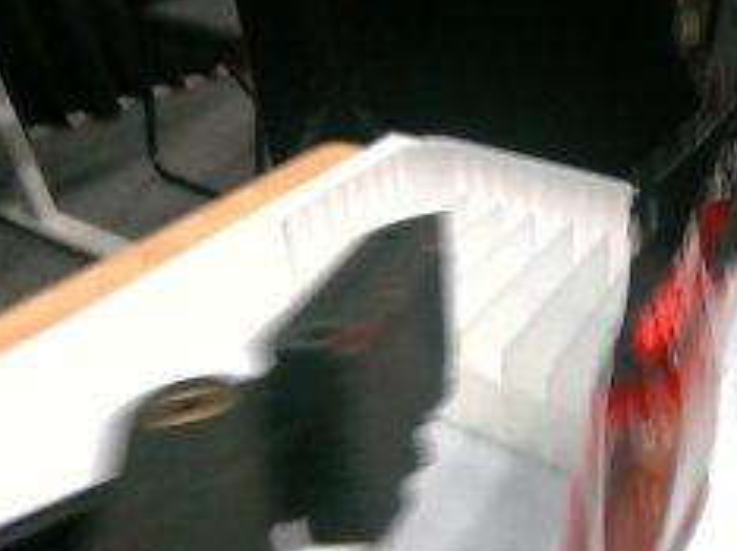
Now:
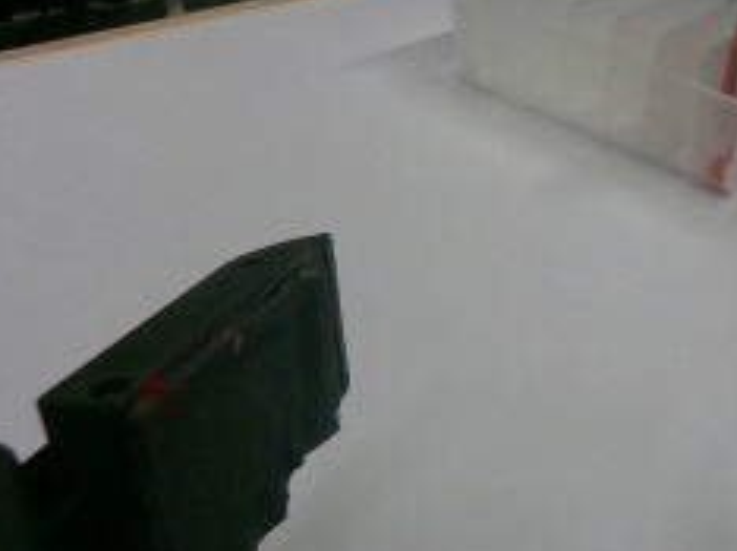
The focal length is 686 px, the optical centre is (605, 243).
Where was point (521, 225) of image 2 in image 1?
out of view
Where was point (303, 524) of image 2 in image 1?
out of view
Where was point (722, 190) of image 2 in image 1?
hidden
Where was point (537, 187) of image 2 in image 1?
[398, 519]
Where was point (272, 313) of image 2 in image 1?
on the gripper
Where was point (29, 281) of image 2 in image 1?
out of view
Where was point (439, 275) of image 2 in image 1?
out of view
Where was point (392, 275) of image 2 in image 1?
out of view
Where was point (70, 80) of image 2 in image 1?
out of view
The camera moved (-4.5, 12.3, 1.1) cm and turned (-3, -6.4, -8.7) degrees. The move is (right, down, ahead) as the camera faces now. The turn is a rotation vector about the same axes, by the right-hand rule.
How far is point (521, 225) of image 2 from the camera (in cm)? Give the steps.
Match in image 1: out of view, so can't triangulate
Depth by eye ≈ 29.1 cm
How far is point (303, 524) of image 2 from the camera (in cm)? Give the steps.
Match in image 1: out of view, so can't triangulate
Depth by eye ≈ 17.4 cm
